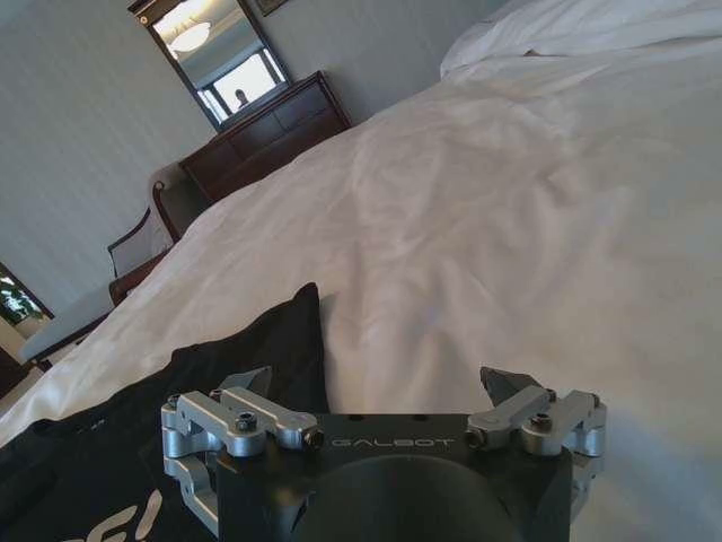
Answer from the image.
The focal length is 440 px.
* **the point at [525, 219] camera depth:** 0.314 meters.
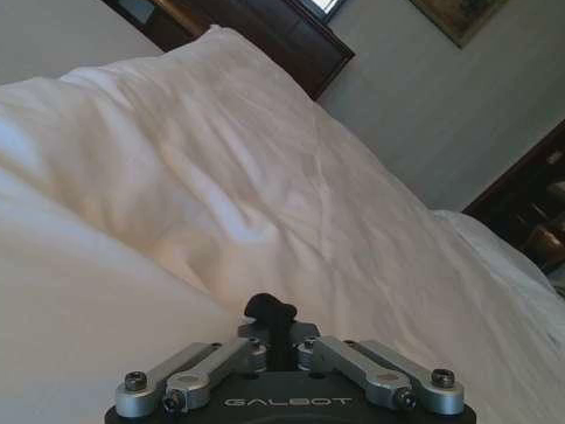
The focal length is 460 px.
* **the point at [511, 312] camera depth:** 0.961 meters.
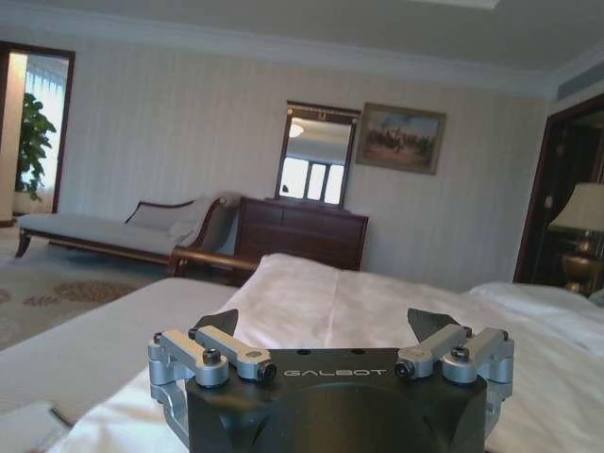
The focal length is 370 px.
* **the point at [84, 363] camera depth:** 0.885 meters.
